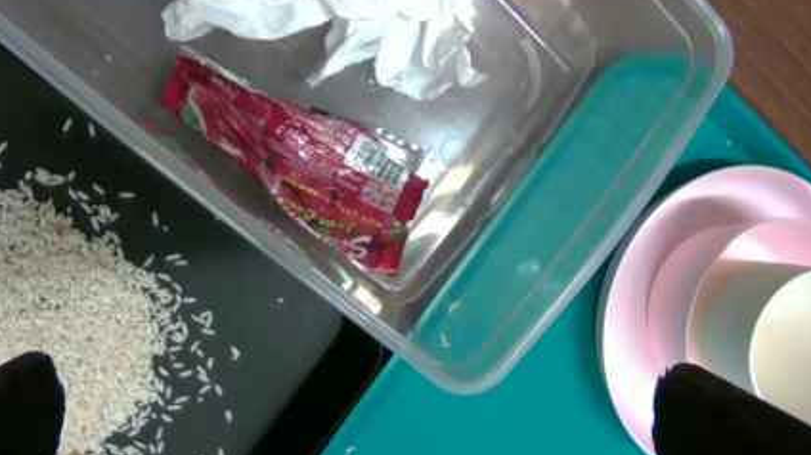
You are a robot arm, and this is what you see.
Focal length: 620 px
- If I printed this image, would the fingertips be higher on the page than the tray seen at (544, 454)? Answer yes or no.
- Yes.
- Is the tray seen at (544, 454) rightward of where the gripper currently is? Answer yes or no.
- Yes.
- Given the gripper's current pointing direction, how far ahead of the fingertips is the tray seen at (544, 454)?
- Roughly 179mm ahead of the tips.
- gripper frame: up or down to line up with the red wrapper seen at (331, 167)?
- Move the gripper down.
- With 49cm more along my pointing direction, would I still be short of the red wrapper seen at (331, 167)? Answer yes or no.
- No.
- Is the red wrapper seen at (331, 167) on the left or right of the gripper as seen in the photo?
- Left, that's it.
